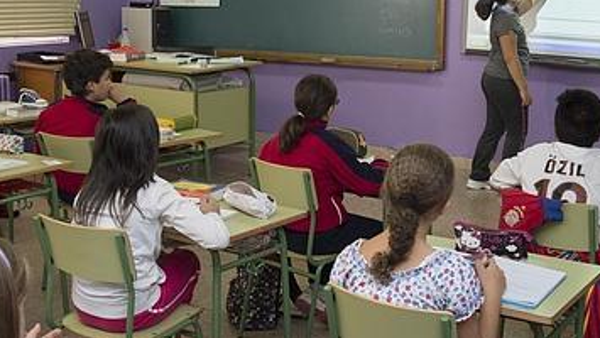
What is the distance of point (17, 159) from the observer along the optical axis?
4.22m

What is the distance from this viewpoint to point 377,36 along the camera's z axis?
7.49 m

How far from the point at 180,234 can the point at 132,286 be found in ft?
0.97

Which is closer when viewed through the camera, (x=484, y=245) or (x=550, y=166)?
(x=484, y=245)

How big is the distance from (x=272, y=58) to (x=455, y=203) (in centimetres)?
238

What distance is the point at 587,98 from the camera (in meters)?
3.55

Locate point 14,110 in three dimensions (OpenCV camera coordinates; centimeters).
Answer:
(-166, -34, 551)

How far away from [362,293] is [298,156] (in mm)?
1530

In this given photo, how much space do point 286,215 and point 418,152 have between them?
1.08 metres

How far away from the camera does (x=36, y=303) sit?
4.37 metres

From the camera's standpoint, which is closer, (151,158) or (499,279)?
(499,279)

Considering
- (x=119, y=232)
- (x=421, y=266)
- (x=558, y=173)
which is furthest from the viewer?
(x=558, y=173)

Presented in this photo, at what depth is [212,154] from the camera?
7.65 metres

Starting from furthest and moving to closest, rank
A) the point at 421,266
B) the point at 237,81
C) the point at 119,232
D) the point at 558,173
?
the point at 237,81
the point at 558,173
the point at 119,232
the point at 421,266

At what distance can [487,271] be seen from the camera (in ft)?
7.76

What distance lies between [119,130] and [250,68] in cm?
465

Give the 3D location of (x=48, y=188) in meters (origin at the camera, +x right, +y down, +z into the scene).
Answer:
(-1.14, 0.09, 4.32)

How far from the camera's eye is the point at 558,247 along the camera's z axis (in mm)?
3382

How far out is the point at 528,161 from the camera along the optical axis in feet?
11.9

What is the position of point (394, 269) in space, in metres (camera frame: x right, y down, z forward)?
(0.22, 0.24, 2.36)

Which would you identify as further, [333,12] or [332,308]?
[333,12]

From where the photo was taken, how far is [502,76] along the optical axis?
646 centimetres

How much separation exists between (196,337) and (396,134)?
14.8ft
